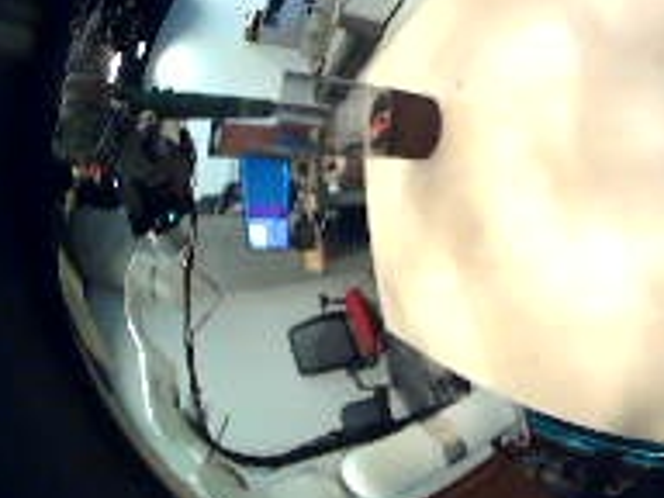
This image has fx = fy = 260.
Compute the norm of the vector from point (x=344, y=5) to point (x=337, y=306). Use cm. Tell me briefly.
Point (x=337, y=306) lies at a distance from point (x=344, y=5) of about 299.0 cm.

What's the camera's distance to point (x=423, y=112) in cm? Tell me briefly.
Point (x=423, y=112) lies at roughly 36.4 cm from the camera.

How much more distant than point (x=561, y=306) is point (x=344, y=5) in cm? Tell me briefly.
The difference in camera distance, point (x=344, y=5) minus point (x=561, y=306), is 195.9 cm.

How far apart, point to point, are point (x=561, y=306) and point (x=506, y=337) in cm? Tell me briefly.
The vector from point (x=561, y=306) to point (x=506, y=337) has a length of 11.6 cm.

how far between point (x=648, y=178) and point (x=423, y=112)
Use cm. Tell me briefly.
Taking depth into account, point (x=648, y=178) and point (x=423, y=112) are 34.2 cm apart.

